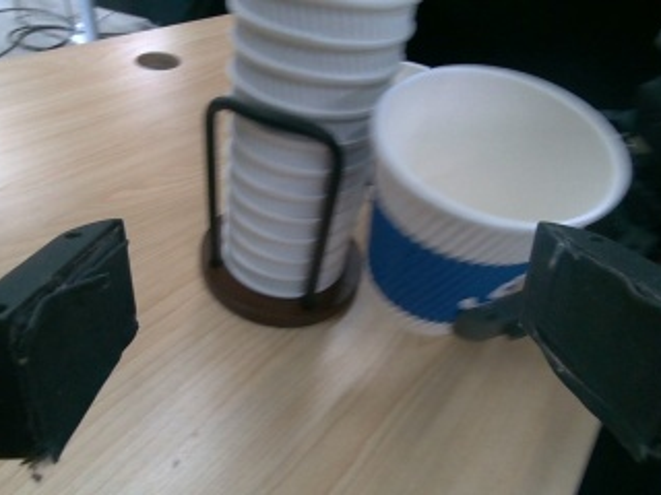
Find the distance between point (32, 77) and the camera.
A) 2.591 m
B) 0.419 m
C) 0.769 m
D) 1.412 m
B) 0.419 m
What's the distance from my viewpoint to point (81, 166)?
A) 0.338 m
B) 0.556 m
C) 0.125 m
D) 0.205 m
A) 0.338 m
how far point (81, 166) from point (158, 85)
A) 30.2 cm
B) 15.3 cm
B) 15.3 cm
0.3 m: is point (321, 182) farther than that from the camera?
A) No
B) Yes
A) No
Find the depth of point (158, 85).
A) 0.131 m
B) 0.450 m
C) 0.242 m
B) 0.450 m
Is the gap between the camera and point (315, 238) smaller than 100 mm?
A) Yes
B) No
B) No
